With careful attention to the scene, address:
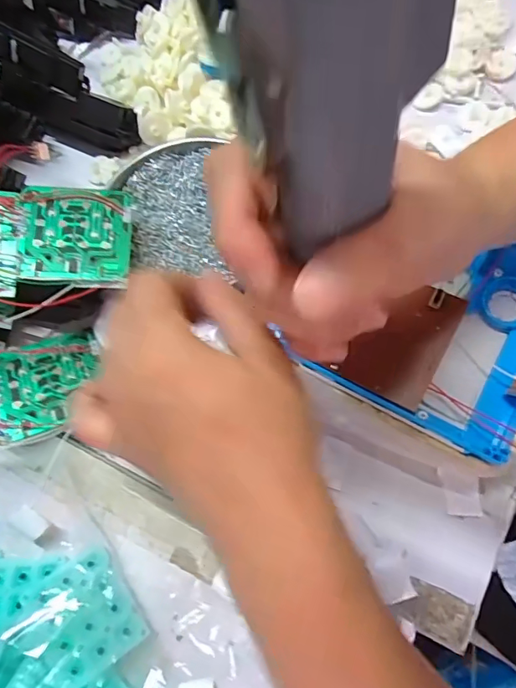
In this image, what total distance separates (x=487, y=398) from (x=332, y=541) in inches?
5.80

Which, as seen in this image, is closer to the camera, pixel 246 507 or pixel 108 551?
pixel 246 507

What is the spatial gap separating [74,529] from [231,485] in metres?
0.166

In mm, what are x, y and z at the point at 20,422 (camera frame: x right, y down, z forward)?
(-152, 50, 301)

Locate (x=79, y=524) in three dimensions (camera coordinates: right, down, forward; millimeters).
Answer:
(-111, 112, 292)

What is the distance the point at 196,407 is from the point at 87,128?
304mm

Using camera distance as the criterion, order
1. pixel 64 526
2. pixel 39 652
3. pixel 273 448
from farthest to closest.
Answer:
pixel 64 526, pixel 39 652, pixel 273 448

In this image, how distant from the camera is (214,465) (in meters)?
0.179

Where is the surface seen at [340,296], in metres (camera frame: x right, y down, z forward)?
(0.024, -0.014, 0.138)

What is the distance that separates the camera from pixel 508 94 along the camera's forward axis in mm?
365

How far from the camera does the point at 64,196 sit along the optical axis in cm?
32.3

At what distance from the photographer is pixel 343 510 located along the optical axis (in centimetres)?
28.7

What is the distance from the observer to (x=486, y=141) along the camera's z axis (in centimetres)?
21.1

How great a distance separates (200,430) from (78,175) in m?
0.301

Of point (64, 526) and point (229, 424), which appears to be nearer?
point (229, 424)

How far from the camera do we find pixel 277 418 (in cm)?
17.8

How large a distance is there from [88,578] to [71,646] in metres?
0.033

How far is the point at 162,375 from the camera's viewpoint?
17.8cm

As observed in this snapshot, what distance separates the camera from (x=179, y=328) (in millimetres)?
189

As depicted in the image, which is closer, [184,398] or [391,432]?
[184,398]

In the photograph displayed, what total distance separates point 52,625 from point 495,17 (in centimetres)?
53.6

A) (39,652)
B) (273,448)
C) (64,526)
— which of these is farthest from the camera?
(64,526)

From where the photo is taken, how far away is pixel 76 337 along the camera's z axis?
33.9cm
